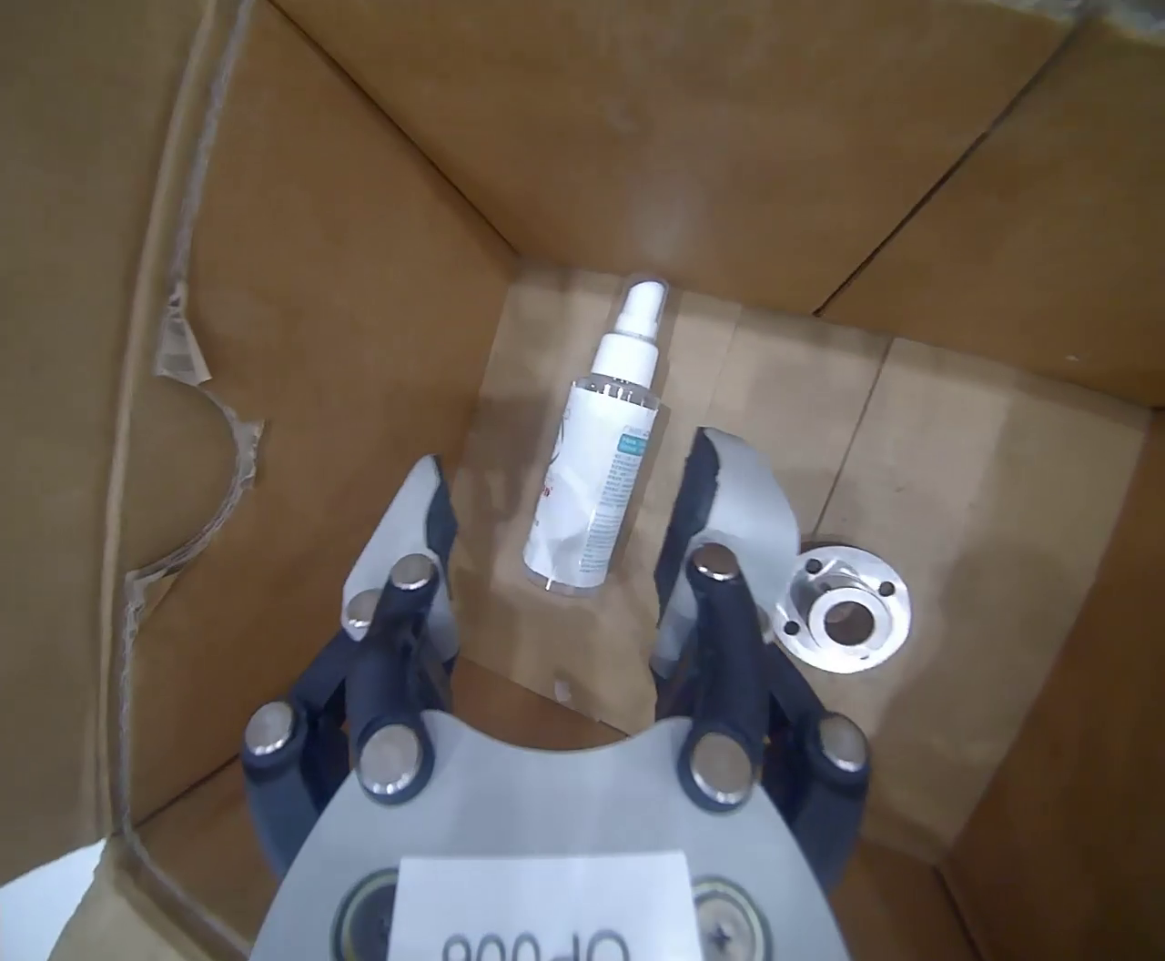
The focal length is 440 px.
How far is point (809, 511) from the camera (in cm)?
19.1
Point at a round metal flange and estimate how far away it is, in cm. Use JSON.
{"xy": [843, 615], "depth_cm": 18.1}
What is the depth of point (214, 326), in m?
0.10
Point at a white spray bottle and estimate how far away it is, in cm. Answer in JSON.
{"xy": [608, 415], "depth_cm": 17.6}
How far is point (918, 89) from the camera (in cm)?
7.0
